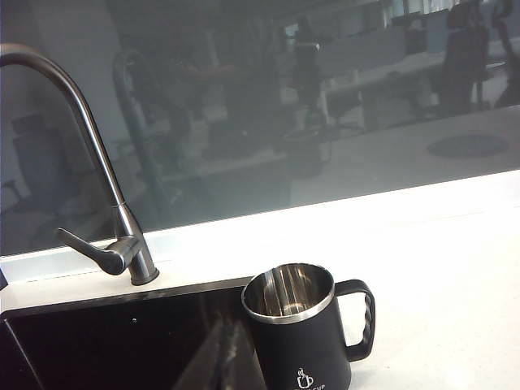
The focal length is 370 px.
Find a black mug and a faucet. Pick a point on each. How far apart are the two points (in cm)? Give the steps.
Black mug: pixel (289, 302), depth ≈ 36.4 cm
Faucet: pixel (128, 252), depth ≈ 58.7 cm
Gap across the image ≈ 24.0 cm
Depth gap = 58.7 - 36.4 = 22.3 cm
Total distance = √(gap across the image² + depth gap²) = √(24.0² + 22.3²) = 32.8 cm
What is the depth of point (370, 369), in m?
0.36
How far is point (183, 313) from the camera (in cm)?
55.6
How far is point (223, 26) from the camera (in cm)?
57.0
